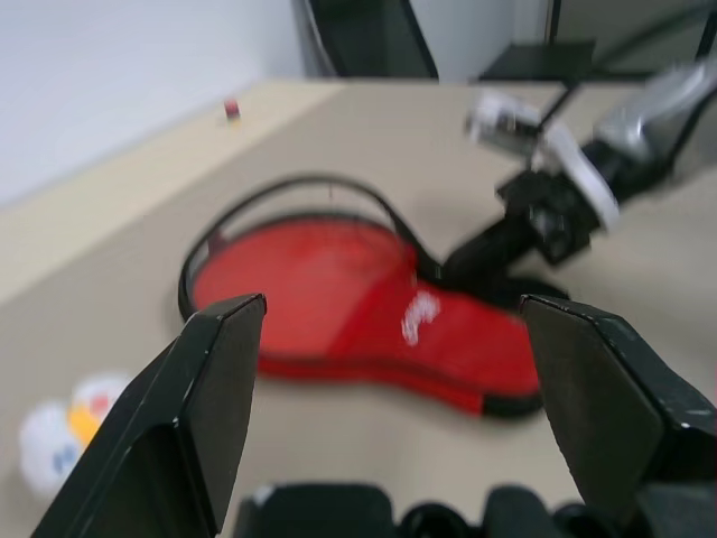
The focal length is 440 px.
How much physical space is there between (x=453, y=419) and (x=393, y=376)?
0.041 meters

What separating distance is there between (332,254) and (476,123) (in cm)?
14.9

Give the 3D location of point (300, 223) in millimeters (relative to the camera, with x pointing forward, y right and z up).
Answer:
(385, -50, 43)

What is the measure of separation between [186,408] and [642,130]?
11.07 inches

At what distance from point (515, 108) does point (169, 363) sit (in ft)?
0.802

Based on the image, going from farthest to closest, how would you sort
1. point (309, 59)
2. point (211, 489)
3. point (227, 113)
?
1. point (309, 59)
2. point (227, 113)
3. point (211, 489)

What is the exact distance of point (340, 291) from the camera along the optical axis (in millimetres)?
315

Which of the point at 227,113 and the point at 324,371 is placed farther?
the point at 227,113

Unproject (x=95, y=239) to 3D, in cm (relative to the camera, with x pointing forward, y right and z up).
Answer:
(43.2, -25.8, 3.4)

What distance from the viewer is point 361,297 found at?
30.8 centimetres

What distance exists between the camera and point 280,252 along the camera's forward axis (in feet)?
1.165

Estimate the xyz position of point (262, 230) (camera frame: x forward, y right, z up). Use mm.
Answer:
(379, -81, 37)

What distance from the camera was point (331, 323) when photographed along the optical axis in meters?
0.290

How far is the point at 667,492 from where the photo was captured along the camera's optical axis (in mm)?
53

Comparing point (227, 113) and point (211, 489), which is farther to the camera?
point (227, 113)

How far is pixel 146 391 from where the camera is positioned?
0.207 feet

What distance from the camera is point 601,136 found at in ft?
0.857

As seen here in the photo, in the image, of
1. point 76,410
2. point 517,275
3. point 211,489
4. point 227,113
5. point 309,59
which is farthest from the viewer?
point 309,59

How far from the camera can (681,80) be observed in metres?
0.246

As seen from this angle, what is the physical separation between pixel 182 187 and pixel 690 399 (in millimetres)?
525

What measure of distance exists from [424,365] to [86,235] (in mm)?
374

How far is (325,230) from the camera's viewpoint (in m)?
0.374
